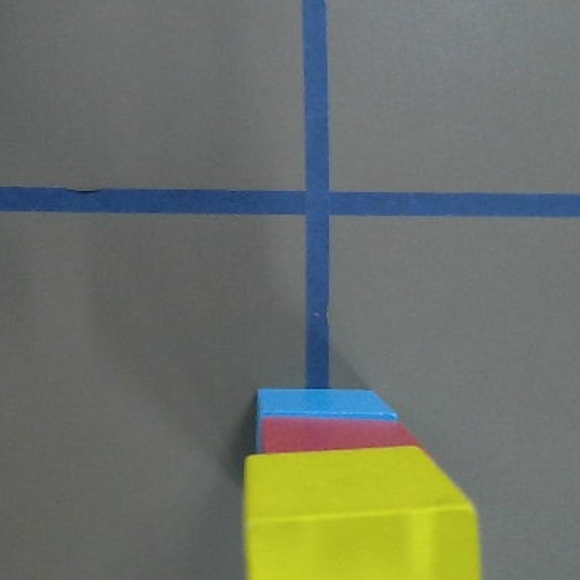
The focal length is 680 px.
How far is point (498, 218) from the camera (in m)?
0.292
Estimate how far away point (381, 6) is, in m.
0.285
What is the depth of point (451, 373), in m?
0.294
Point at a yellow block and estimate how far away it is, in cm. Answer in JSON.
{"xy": [364, 544], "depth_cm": 14.5}
